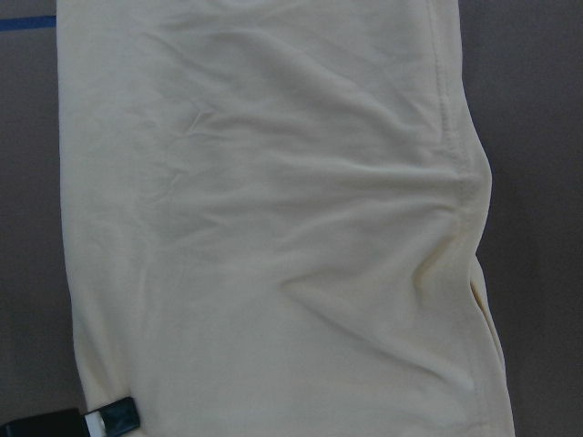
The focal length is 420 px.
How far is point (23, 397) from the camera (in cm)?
33.4
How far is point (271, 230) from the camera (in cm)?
29.1
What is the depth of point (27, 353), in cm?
33.5
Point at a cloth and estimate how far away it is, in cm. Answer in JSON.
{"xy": [276, 170], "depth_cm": 29.4}
